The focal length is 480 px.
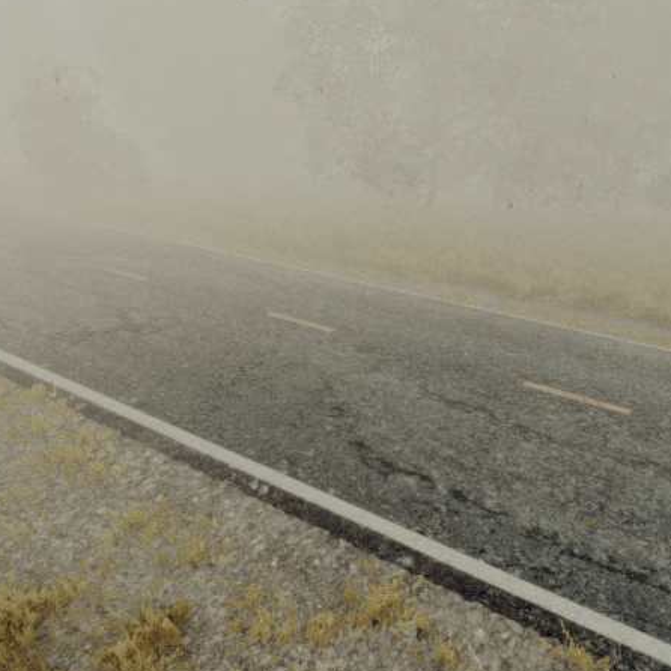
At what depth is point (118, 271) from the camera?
39.0 ft

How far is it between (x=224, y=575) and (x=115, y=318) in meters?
6.20

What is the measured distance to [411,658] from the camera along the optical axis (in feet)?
11.3

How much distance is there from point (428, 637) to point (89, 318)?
311 inches

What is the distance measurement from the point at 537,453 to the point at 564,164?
952 inches

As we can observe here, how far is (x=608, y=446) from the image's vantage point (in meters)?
5.52

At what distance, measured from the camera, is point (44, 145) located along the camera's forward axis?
23.8 m

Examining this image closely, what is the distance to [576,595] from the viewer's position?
3.73 meters

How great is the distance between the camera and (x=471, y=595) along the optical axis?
12.7ft

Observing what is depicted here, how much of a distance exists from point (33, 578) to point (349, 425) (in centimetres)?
328

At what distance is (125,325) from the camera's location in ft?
28.9

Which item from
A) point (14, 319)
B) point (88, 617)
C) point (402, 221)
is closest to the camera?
point (88, 617)

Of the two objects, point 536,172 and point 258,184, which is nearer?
point 536,172

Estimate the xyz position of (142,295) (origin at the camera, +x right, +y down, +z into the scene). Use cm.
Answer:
(-383, -79, 1031)

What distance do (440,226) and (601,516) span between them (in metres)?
17.0

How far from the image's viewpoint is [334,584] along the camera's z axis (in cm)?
407

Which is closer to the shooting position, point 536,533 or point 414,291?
point 536,533

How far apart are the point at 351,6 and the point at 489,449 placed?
21.5 meters

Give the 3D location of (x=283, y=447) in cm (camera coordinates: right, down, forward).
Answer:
(-56, 129, 561)

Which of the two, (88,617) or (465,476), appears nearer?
(88,617)

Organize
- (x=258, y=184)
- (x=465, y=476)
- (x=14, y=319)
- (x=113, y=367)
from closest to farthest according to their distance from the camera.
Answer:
(x=465, y=476) < (x=113, y=367) < (x=14, y=319) < (x=258, y=184)

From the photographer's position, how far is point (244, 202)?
25713 mm
